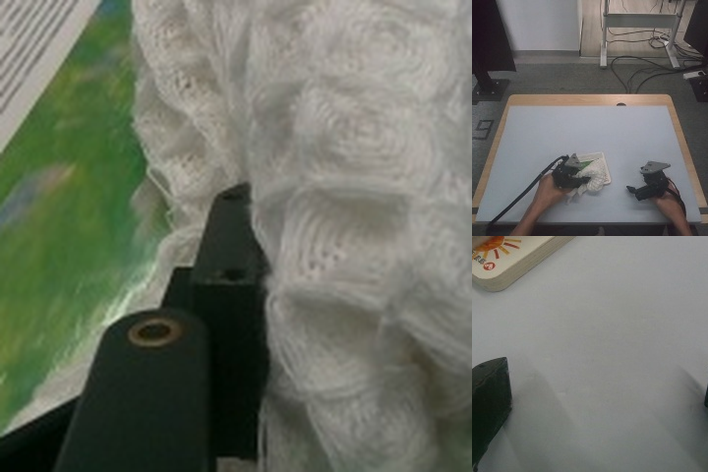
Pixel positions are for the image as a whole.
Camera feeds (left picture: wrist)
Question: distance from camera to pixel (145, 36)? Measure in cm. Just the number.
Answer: 11.4

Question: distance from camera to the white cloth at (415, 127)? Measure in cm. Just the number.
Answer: 7.0

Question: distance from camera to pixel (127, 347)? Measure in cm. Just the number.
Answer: 7.2

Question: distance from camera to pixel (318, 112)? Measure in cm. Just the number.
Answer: 7.2

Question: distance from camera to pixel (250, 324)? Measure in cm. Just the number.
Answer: 7.8

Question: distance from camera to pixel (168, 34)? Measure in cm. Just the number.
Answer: 11.4

